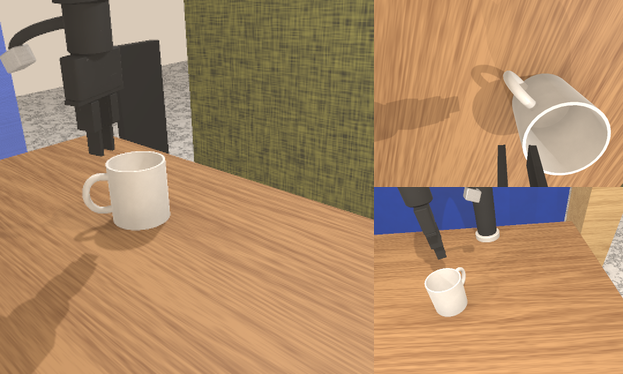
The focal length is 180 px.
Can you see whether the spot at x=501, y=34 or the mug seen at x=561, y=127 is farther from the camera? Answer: the mug seen at x=561, y=127
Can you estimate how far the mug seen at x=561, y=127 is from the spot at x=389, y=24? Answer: 9.5 inches
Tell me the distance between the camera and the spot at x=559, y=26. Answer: 8.2 inches
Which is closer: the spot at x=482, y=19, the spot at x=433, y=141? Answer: the spot at x=482, y=19
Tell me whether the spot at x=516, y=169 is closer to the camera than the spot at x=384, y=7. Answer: no
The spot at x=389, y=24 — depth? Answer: 7.8 inches
